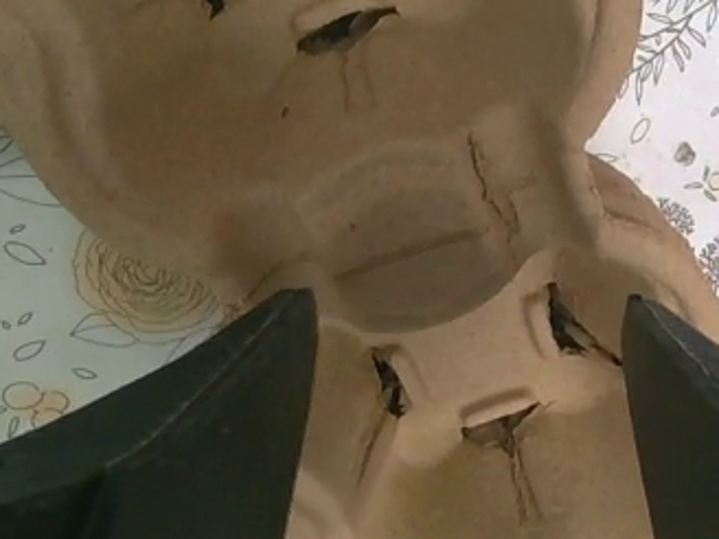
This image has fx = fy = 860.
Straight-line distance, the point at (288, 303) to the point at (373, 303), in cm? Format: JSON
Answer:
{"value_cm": 2.1}
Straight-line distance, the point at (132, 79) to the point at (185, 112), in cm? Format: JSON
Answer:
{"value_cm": 1.0}
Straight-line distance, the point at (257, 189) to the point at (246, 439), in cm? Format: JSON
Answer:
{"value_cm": 5.2}
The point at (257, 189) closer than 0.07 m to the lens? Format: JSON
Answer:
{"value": false}
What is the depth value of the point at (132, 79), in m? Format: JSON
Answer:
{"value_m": 0.147}
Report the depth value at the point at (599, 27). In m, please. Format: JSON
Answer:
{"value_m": 0.133}
